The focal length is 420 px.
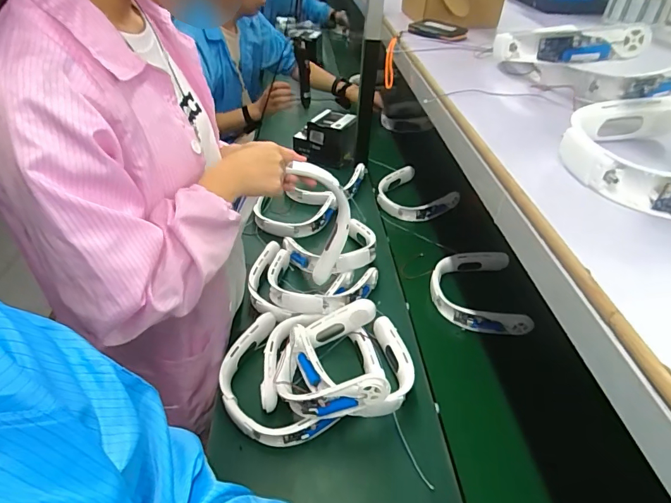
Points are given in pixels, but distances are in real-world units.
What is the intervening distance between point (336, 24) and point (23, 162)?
1.863 m

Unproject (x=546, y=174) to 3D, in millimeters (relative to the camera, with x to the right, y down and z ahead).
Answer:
(338, -124, 685)

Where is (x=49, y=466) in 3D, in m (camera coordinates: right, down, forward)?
(-0.141, 0.106, 0.204)

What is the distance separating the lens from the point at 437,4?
945 millimetres

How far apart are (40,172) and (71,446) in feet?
0.915

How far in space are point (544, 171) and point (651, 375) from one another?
0.461 metres

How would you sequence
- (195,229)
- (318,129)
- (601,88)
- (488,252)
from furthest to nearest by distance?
(318,129) > (488,252) > (601,88) > (195,229)

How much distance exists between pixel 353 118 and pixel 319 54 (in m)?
0.905

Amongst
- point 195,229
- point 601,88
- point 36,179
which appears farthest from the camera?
point 601,88

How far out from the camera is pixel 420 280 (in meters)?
1.024

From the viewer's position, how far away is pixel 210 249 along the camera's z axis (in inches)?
21.45

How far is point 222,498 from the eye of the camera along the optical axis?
0.377 m

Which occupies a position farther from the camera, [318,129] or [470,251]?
[318,129]

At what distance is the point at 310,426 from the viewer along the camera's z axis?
2.279 feet

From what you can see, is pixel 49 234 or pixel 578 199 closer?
pixel 49 234

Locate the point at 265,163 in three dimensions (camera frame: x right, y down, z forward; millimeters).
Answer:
(-98, -122, 590)

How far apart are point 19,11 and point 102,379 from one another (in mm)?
351

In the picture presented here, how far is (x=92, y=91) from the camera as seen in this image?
0.401 metres

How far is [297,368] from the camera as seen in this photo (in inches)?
30.72

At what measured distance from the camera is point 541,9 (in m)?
1.125

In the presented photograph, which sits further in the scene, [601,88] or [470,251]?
[470,251]

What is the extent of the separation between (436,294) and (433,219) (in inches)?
12.48

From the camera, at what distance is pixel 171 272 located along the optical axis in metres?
0.506
